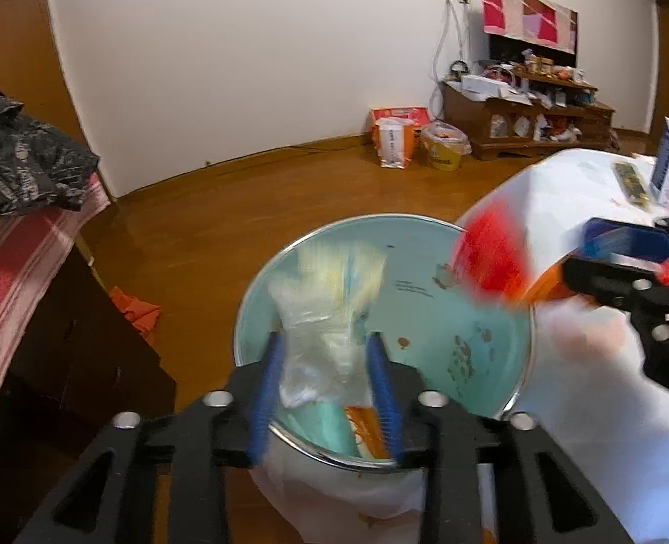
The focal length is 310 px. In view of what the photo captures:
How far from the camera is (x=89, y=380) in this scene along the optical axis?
1.380ft

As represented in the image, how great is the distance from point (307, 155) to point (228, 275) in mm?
1058

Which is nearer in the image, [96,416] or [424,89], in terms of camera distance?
[96,416]

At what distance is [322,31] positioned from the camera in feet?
4.522

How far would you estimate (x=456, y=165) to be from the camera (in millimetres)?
1516

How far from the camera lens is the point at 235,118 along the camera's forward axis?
166.5cm

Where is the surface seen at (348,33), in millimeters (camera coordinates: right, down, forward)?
(95, -1375, 1404)

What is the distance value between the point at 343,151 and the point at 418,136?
1.642ft

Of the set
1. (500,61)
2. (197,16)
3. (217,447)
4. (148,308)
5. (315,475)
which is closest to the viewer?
(217,447)

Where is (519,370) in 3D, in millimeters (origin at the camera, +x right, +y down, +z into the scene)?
(118, 63, 164)

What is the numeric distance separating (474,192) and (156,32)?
1.979m

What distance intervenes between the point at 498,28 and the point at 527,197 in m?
1.914

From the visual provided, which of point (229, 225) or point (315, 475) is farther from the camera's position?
point (229, 225)

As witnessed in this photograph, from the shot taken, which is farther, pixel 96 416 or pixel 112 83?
pixel 112 83

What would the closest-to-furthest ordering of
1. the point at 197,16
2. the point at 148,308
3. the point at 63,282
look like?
1. the point at 63,282
2. the point at 148,308
3. the point at 197,16

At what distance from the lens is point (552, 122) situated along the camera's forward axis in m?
1.521

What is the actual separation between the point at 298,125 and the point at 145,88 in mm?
1024

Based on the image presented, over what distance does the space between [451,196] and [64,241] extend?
1.470 metres

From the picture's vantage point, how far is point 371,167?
166.5cm

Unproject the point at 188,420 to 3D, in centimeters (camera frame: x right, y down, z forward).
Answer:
(-3.6, 3.8, 6.6)

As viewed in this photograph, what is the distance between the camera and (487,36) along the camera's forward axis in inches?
55.85

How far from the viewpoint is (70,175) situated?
33.8 cm

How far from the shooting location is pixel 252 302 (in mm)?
234
